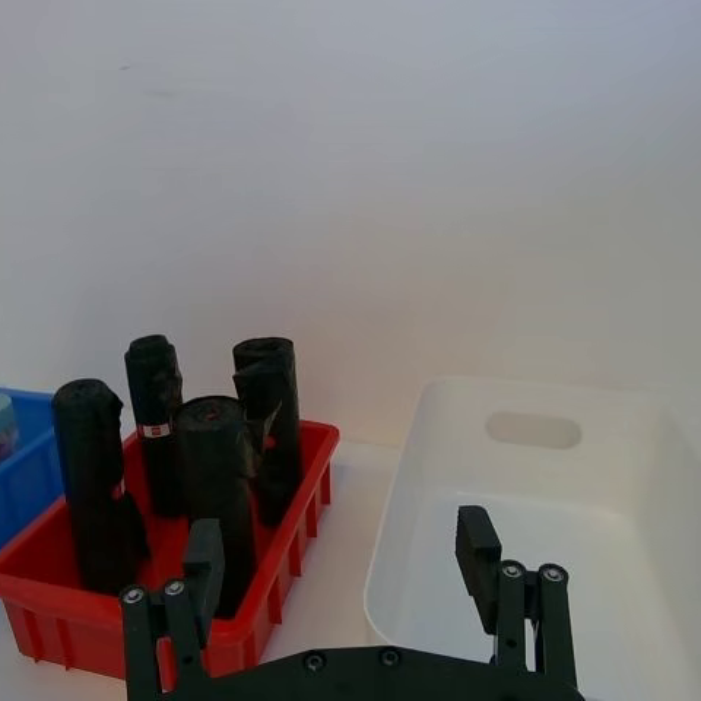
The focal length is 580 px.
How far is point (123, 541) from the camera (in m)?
0.406
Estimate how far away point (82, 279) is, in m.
0.646
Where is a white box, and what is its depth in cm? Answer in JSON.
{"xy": [589, 481], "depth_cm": 49.7}
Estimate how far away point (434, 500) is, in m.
0.520
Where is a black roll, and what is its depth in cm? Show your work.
Location: (110, 536)
Edges: (64, 493), (123, 482)
Size in pixels = sqrt((123 - 64)**2 + (493 - 482)**2) = 60 px
Physical size ~ 3.8 cm
Depth = focal length * physical size / size in pixels = 580 * 3.8 / 60 = 36.7 cm
